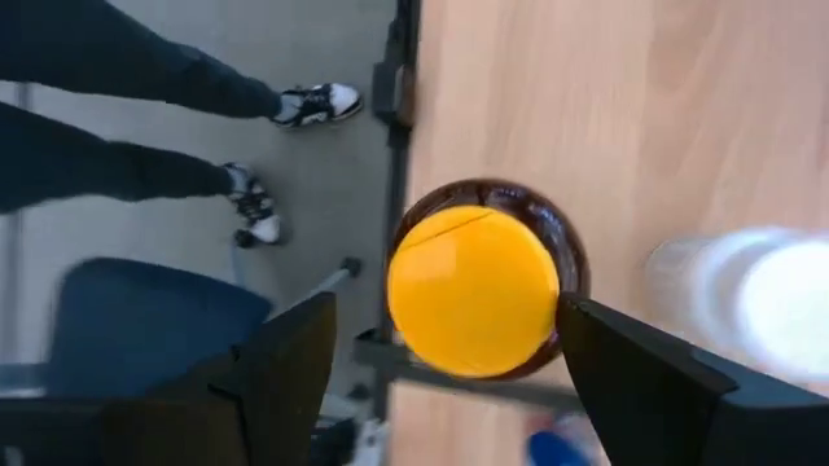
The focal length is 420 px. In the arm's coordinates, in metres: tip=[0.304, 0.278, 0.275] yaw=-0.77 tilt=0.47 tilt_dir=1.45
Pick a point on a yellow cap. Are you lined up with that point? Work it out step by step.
Yellow cap: pixel (473, 277)
Where the gripper would land: (454, 305)
Gap right in the picture ≈ 0.006 m
Gap up in the picture ≈ 0.007 m
Picture right, in the arm's axes = (cos(yaw), sin(yaw)) = (cos(-0.77), sin(-0.77)) = (0.718, -0.696)
Picture up, in the arm's axes = (-sin(yaw), cos(yaw)) = (0.696, 0.718)
Move = gap right × picture right + gap up × picture up = 0.006 × (0.718, -0.696) + 0.007 × (0.696, 0.718) = (0.009, 0.001) m
New position = tip + move = (0.304, 0.278) + (0.009, 0.001) = (0.313, 0.279) m
Distance to move = √(0.009² + 0.001²) = 0.009 m
Lined up (within 0.02 m)? 0.009 < 0.02, so yes
